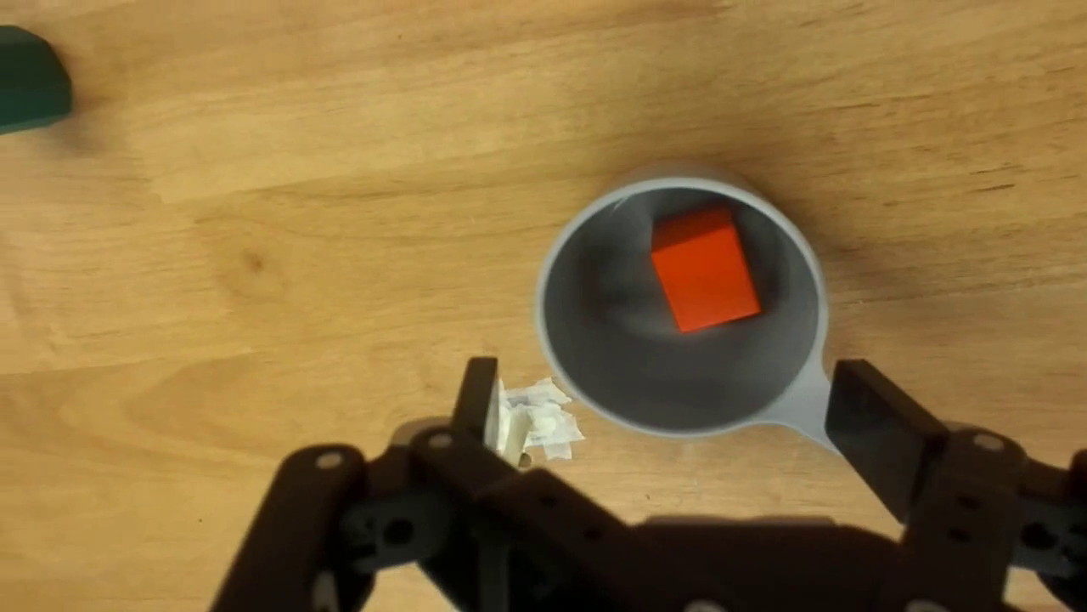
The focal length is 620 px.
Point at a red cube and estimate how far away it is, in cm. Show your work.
Pixel: (710, 277)
Endpoints: (685, 215), (718, 325)
Size in pixels = √((718 - 685)² + (325 - 215)²) = 115 px
Real size ≈ 4.0 cm
Depth = focal length × real size / size in pixels = 620 × 4.0 / 115 = 21.6 cm
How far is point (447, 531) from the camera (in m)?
0.12
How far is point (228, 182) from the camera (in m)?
0.26
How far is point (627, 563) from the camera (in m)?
0.08
